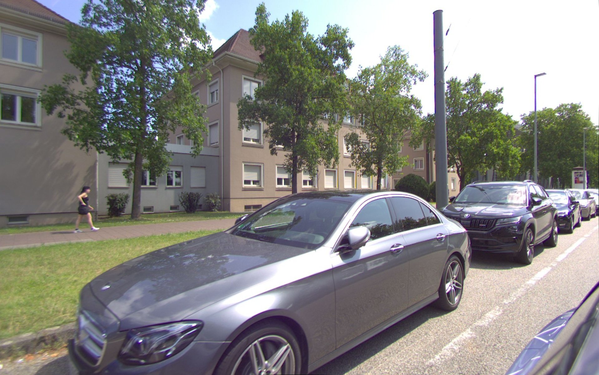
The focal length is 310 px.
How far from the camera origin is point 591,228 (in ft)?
36.6

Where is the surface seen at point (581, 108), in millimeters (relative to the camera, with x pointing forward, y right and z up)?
(58540, 54153, 13665)

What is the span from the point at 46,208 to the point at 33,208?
50 cm

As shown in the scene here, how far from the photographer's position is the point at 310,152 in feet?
62.8

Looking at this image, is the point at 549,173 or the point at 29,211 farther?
the point at 549,173

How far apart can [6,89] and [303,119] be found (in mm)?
15272

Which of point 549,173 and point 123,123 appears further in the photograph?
point 549,173

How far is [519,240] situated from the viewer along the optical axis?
19.2 feet

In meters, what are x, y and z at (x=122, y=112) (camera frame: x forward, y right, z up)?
(14.63, -8.20, 3.23)

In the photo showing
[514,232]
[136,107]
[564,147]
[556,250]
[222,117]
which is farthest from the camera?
[564,147]

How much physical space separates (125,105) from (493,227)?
52.5 ft

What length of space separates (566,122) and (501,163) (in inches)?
1228

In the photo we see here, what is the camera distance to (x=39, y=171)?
15839 millimetres

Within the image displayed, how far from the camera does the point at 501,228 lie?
19.6 ft

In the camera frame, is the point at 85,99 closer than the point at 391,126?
Yes

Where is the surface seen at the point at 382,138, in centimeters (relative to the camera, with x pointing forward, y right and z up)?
(2705, 762, 378)

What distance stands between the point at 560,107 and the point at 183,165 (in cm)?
7267

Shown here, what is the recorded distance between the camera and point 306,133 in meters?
21.1

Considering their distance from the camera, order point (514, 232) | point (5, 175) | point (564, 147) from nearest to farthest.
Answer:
point (514, 232) < point (5, 175) < point (564, 147)

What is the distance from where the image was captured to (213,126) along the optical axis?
90.2 ft

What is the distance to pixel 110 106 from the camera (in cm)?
1396

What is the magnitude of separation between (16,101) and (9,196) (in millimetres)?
4563

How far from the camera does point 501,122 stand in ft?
122
